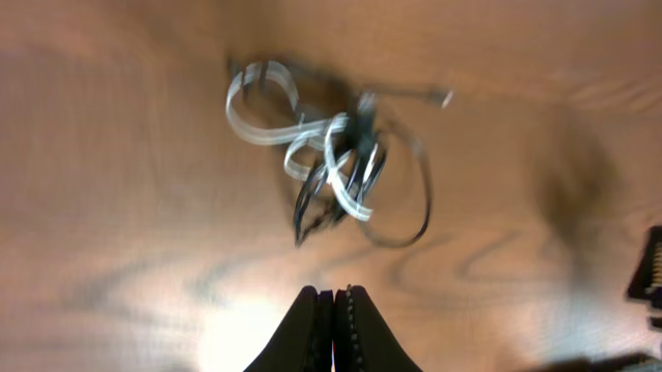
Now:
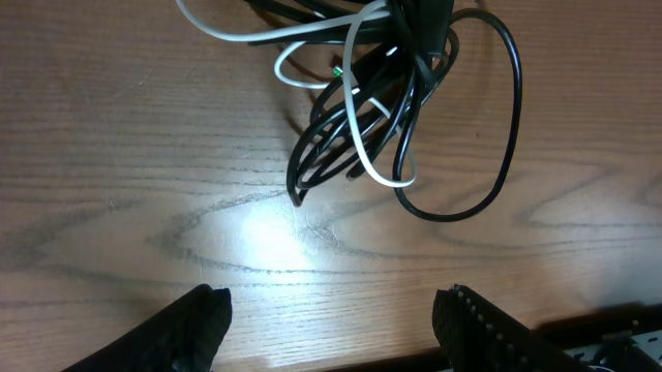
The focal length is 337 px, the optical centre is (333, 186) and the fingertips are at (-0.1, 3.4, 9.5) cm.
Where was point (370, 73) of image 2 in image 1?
[339, 155]
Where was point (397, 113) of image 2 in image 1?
[354, 172]
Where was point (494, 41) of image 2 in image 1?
[411, 154]
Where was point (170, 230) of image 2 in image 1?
[201, 279]
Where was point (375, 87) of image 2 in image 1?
[342, 159]
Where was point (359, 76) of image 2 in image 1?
[334, 154]
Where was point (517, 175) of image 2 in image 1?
[447, 237]
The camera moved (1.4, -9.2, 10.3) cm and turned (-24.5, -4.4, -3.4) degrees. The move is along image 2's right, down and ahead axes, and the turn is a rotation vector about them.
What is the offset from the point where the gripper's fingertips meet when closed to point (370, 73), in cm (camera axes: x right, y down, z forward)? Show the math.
Same point in image 1: (339, 155)
Lens distortion: small
With the camera's turn undone = (339, 155) rotated by (24.5, 4.4, 3.4) degrees = (375, -6)
Disparity in y = -6 - 73 = -79 px
Pixels from centre = -6 - 186 = -192 px
Depth = (focal length × move down - pixels from centre × move ahead) / disparity = (337 × (-9.2) - (-192) × 10.3) / (-79) = (-3100.4 - (-1977.6)) / (-79) = -1122.8 / (-79) = 14.2 cm
Right of the camera = (x - centre x) × depth / focal length = (370 - 333) × 14.2 / 337 = 1.6 cm
Down from the camera = (y - centre y) × depth / focal length = (73 - 186) × 14.2 / 337 = -4.8 cm
From the fingertips = (right, down, depth) - fingertips = (1.6, -4.8, 14.2) - (-0.1, 3.4, 9.5) = (1.7, -8.2, 4.7) cm
Between the fingers? no
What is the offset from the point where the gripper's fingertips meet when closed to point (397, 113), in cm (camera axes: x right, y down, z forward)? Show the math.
Same point in image 1: (354, 172)
Lens distortion: small
With the camera's turn undone = (354, 172) rotated by (24.5, 4.4, 3.4) degrees = (390, 17)
Disparity in y = 17 - 113 = -96 px
Pixels from centre = 17 - 186 = -169 px
Depth = (focal length × move down - pixels from centre × move ahead) / disparity = (337 × (-9.2) - (-169) × 10.3) / (-96) = (-3100.4 - (-1740.7)) / (-96) = -1359.7 / (-96) = 14.2 cm
Right of the camera = (x - centre x) × depth / focal length = (397 - 333) × 14.2 / 337 = 2.7 cm
Down from the camera = (y - centre y) × depth / focal length = (113 - 186) × 14.2 / 337 = -3.1 cm
From the fingertips = (right, down, depth) - fingertips = (2.7, -3.1, 14.2) - (-0.1, 3.4, 9.5) = (2.8, -6.5, 4.7) cm
Between the fingers? no
